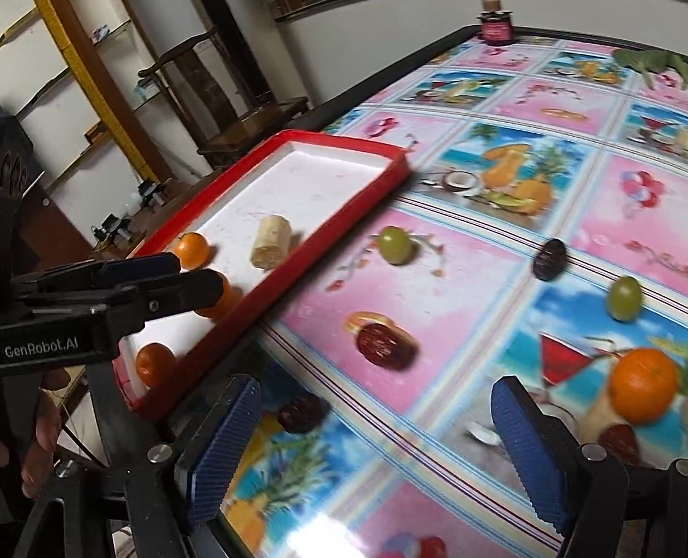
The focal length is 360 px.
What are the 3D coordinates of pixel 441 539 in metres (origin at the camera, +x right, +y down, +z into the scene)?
(0.042, 0.119, 0.128)

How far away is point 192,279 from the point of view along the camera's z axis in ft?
0.514

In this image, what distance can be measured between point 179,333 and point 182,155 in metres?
1.990

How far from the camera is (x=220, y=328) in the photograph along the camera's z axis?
232 millimetres

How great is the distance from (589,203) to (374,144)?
0.630 ft

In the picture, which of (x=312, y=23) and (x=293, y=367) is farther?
(x=312, y=23)

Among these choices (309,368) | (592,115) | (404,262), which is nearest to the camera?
(309,368)

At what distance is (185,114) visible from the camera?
1.521 meters

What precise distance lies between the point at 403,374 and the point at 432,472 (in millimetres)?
58

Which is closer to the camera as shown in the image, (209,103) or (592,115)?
(592,115)

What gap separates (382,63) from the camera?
1.590 meters

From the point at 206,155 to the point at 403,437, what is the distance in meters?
1.700

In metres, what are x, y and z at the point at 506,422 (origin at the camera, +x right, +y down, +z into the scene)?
(0.049, 0.044, 0.095)

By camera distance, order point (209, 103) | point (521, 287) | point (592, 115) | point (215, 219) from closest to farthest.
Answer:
point (521, 287)
point (592, 115)
point (215, 219)
point (209, 103)

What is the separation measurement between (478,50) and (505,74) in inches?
5.80

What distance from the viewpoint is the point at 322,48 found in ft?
5.697

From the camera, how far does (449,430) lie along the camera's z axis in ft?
0.535

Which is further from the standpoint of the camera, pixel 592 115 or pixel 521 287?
pixel 592 115

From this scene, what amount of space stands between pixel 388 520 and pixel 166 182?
6.896 ft

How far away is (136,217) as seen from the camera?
1.739m

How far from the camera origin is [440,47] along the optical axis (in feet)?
1.835

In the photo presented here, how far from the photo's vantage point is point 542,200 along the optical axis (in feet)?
0.774

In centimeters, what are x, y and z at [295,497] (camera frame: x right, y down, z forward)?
(-2.8, 11.6, 16.6)
